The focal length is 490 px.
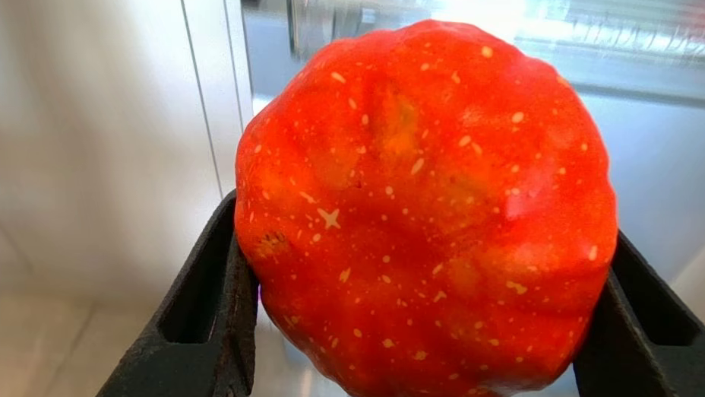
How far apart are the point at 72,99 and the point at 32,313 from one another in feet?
2.135

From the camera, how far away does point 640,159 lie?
0.572 m

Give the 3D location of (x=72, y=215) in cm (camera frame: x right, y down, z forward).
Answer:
(-50.0, 3.0, 90.5)

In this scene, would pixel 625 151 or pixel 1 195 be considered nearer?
pixel 625 151

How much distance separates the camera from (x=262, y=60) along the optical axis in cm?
52.9

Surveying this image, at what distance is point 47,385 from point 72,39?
73.6cm

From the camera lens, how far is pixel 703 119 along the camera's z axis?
0.526 meters

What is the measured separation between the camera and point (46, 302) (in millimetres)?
1137

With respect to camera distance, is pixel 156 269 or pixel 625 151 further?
pixel 156 269

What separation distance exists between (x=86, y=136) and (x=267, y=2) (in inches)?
16.12

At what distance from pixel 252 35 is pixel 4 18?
0.354 meters

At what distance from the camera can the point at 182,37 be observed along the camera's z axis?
620 millimetres

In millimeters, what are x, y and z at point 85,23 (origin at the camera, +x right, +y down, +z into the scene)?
(-325, -213, 622)

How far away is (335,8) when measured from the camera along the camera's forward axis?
0.345 metres

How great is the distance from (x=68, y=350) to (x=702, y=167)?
117.9cm

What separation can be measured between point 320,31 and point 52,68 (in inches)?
19.97

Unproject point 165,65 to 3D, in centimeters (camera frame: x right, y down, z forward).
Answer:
(-24.0, -17.1, 65.1)

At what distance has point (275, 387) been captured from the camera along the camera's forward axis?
102.6 cm

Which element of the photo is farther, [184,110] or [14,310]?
[14,310]

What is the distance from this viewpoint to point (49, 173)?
0.829 meters

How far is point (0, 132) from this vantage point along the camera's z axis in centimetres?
77.8
